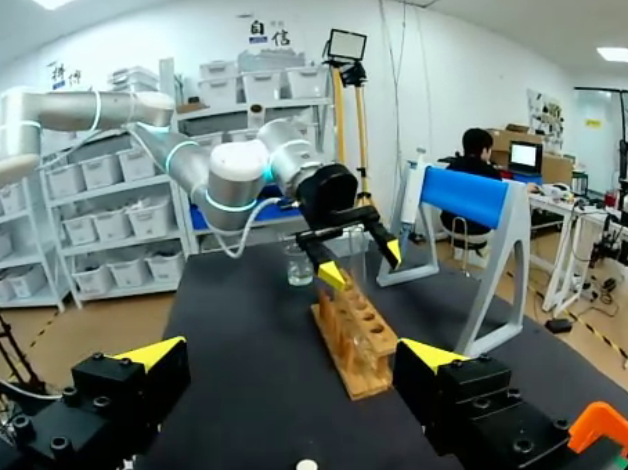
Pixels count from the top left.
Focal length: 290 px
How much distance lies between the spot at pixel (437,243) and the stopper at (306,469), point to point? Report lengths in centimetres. roughly 288.3 centimetres
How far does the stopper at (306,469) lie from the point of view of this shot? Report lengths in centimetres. Looks like 23.0 centimetres.
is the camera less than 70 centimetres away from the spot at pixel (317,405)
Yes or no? Yes
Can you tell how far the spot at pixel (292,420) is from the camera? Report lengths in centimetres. 32.2 centimetres.
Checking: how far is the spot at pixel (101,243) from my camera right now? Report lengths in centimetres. About 182.1 centimetres from the camera.
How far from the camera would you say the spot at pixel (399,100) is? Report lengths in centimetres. It's roughly 263.5 centimetres from the lens.
